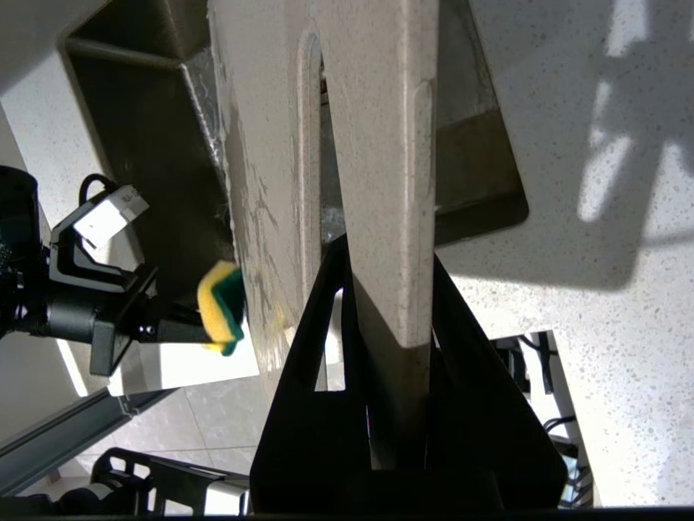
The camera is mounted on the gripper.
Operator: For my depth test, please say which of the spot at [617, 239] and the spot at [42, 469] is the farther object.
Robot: spot at [42, 469]
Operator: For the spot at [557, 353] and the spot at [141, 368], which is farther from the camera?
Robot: spot at [141, 368]
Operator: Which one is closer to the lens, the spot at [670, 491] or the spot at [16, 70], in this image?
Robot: spot at [670, 491]
